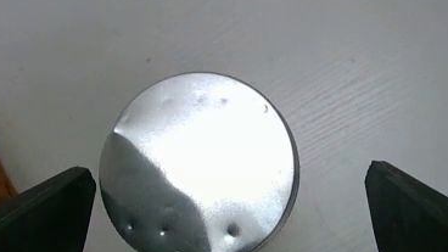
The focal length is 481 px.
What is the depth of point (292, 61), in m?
0.297
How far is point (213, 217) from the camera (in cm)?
13.4
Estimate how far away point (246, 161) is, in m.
0.135
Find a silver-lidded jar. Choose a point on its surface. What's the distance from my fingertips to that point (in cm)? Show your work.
Where the fingertips would meet: at (228, 176), depth ≈ 14.9 cm
Silver-lidded jar: at (200, 168), depth ≈ 13.6 cm
Ahead = object depth - fingertip depth = 13.6 - 14.9 = -1.3 cm
Right of the fingertips ≈ -0.8 cm
Down from the fingertips ≈ -0.4 cm
Total distance = sqrt(ahead^2 + right^2 + down^2) = sqrt((-1.3)^2 + (-0.8)^2 + (-0.4)^2) = 1.6 cm
